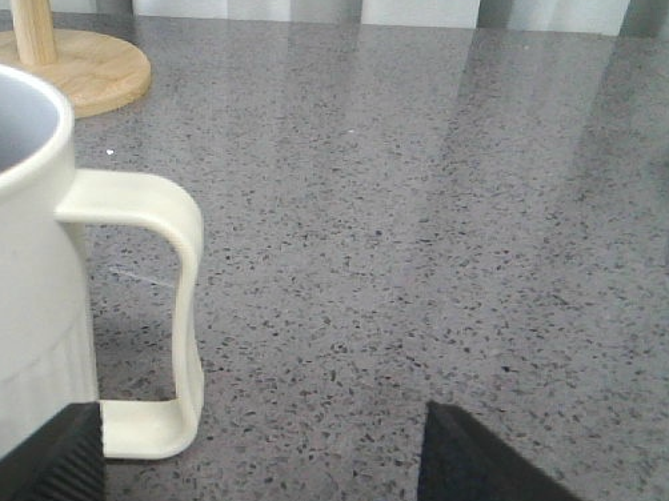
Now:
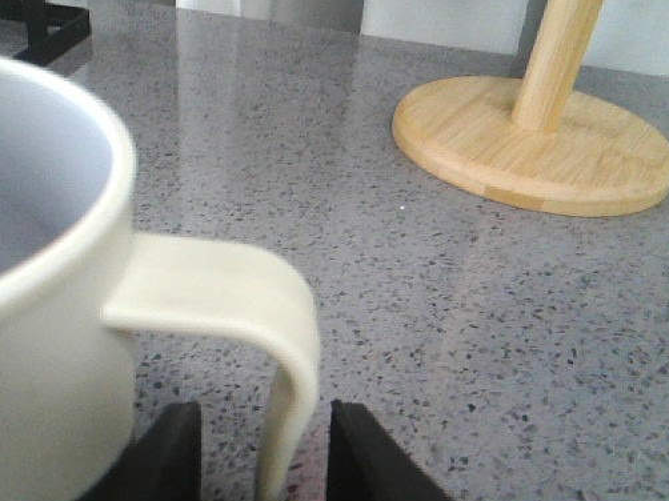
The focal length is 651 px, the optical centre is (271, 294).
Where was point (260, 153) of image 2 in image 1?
out of view
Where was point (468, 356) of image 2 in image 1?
out of view
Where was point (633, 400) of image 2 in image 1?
out of view
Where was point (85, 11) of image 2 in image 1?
out of view
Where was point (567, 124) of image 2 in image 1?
[66, 58]
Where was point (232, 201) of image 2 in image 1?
out of view
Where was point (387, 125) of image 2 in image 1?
out of view
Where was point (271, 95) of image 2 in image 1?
out of view
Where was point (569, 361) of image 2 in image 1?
out of view
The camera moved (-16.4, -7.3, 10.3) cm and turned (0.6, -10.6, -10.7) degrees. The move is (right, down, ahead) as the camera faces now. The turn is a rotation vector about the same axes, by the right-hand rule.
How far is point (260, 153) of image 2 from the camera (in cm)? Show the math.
Same point in image 1: out of view, so can't triangulate
Estimated depth ≈ 29.9 cm
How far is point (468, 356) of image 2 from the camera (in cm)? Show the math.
Same point in image 1: out of view, so can't triangulate
Estimated depth ≈ 20.0 cm
